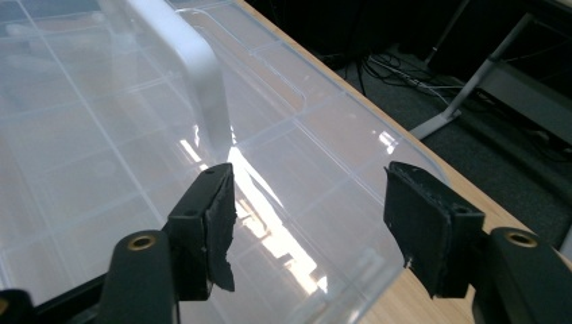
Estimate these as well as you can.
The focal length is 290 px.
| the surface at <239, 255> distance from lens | 28.7 centimetres. |
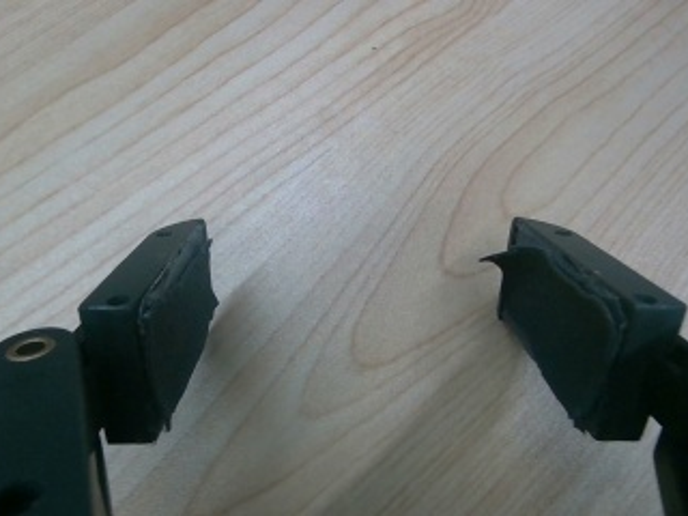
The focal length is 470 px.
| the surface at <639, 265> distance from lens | 11.1 centimetres. |
